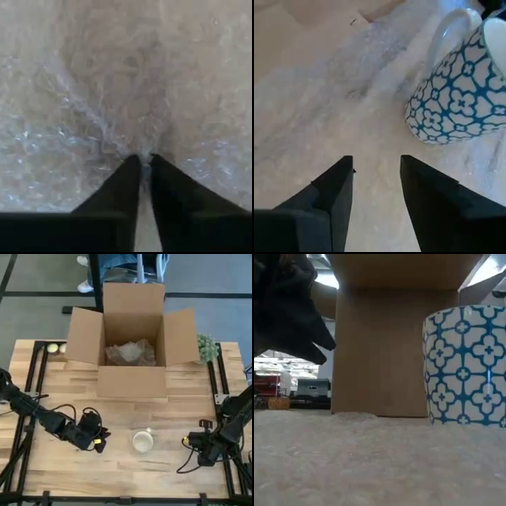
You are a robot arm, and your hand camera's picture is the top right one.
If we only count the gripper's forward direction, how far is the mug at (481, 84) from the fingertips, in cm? 7.0
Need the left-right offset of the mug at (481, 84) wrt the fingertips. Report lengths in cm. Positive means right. +8.6
